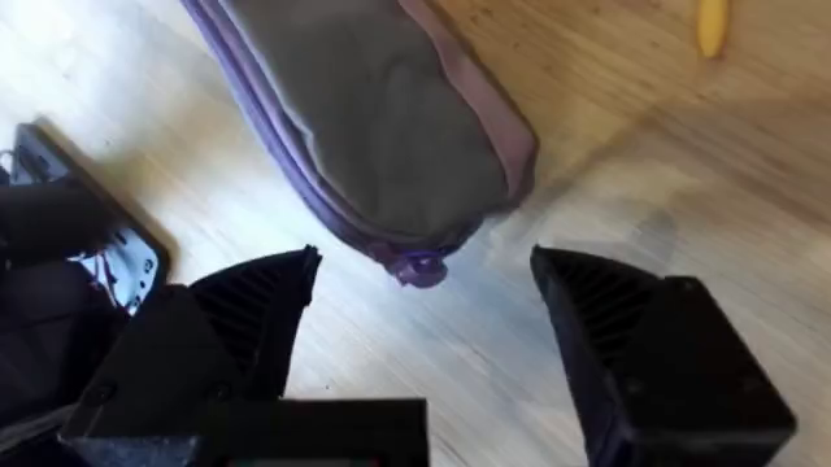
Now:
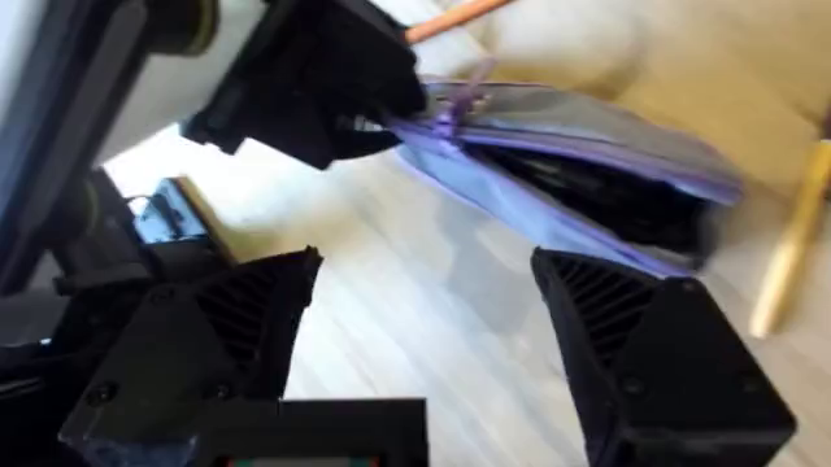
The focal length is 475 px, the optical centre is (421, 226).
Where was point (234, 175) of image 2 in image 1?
[83, 96]
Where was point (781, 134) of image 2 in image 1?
out of view
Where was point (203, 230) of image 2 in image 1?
[68, 170]
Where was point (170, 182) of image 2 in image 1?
[28, 129]
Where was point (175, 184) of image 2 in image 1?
[32, 128]
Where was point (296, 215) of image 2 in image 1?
[150, 119]
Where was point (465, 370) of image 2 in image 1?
hidden
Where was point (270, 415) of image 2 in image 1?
on the gripper
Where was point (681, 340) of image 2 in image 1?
on the gripper
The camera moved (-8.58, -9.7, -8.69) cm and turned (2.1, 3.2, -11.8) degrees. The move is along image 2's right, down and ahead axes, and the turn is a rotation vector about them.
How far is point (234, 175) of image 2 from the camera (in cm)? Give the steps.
Match in image 1: (83, 96)
Lens distortion: small
With the camera's turn undone = (83, 96) rotated by (-2.1, -3.2, 11.8) degrees = (80, 39)
Parallax in x = 80 - 234 = -154 px
Pixels from centre = 80 - 421 = -341 px
Depth = (focal length * move right - pixels from centre * move ahead) / parallax = (475 * (-8.58) - (-341) * (-8.69)) / (-154) = (-4075.5 - 2963.29) / (-154) = -7038.79 / (-154) = 45.7 cm
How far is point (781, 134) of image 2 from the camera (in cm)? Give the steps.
Match in image 1: out of view, so can't triangulate
Depth ≈ 27.0 cm
